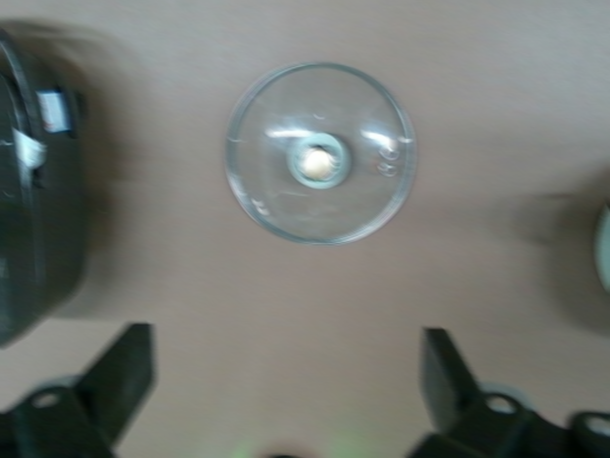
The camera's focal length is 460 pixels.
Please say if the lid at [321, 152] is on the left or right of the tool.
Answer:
right
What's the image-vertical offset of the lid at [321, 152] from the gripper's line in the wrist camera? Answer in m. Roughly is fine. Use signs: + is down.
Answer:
-0.06
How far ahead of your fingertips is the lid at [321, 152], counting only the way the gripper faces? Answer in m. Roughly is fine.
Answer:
0.38
